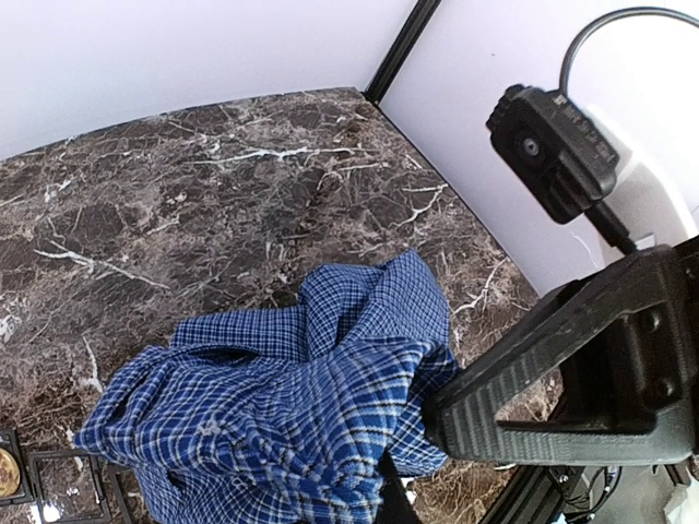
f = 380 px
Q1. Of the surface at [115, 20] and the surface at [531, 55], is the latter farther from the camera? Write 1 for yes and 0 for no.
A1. 1

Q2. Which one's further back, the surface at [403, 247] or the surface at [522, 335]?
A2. The surface at [403, 247]

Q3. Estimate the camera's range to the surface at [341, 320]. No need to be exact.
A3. 327 mm

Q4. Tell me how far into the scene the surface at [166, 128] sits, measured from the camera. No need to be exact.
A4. 483 mm

